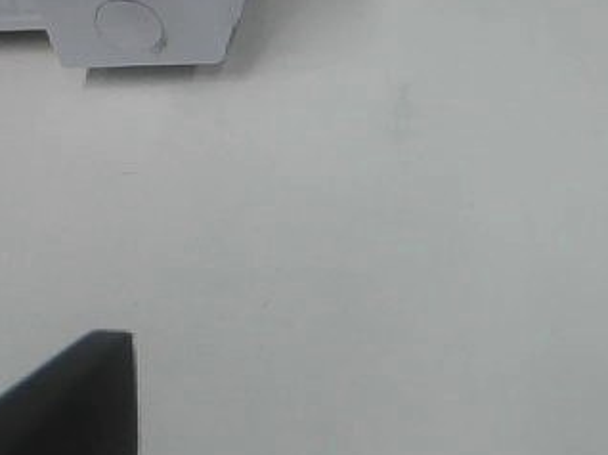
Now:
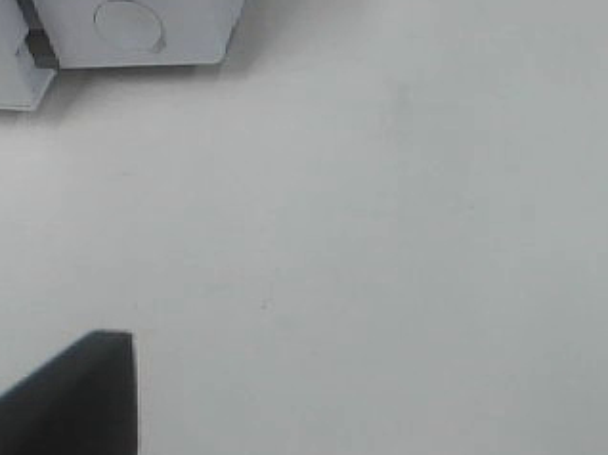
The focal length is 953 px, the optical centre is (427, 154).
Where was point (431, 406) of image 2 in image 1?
[430, 406]
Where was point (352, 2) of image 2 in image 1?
[353, 2]
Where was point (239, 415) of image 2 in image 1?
[240, 415]
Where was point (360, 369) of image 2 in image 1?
[360, 369]
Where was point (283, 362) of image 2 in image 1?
[284, 362]
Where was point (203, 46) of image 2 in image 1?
[204, 46]
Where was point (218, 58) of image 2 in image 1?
[219, 58]
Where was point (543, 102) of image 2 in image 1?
[544, 102]
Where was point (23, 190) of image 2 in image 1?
[24, 189]
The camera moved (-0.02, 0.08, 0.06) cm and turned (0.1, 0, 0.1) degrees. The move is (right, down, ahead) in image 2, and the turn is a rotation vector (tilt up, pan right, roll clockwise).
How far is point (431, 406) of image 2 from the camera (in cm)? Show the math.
Same point in image 1: (430, 406)
Lens distortion: small
Corrected for the turn = (430, 406) rotated by (-0.1, 0, -0.1) degrees = (430, 408)
Disparity in y = 408 - 406 = 2 px, too small to triangulate
Depth by eye ≈ 38.9 cm
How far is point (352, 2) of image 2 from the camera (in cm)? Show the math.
Same point in image 1: (353, 2)
Lens distortion: small
Corrected for the turn = (353, 2) rotated by (-0.1, 0, -0.1) degrees = (353, 4)
Disparity in y = 4 - 2 = 2 px, too small to triangulate
Depth by eye ≈ 58.1 cm
